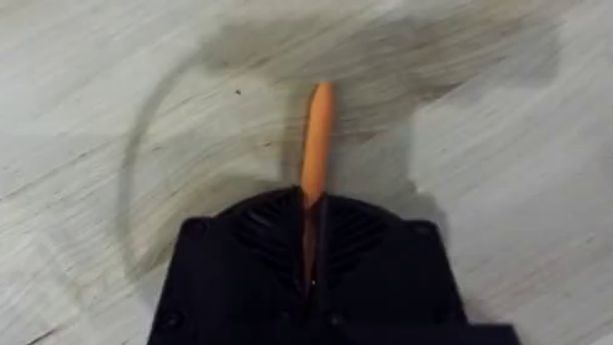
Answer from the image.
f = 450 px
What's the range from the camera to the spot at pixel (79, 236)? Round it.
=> 0.21 meters
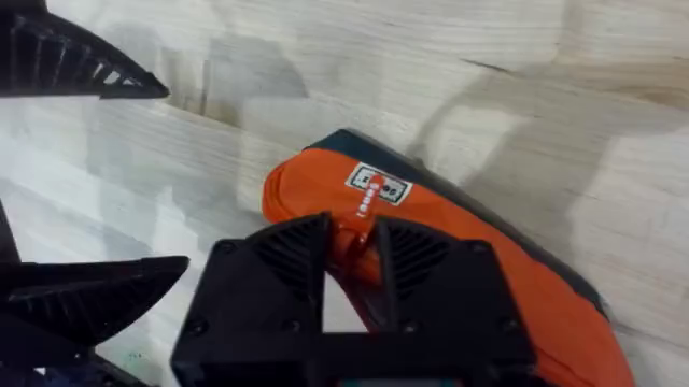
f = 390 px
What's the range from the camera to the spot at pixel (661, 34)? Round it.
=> 0.22 meters
